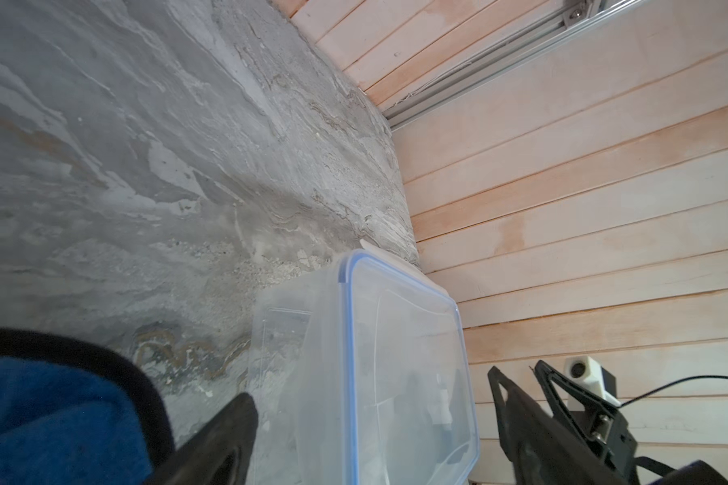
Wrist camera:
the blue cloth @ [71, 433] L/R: left
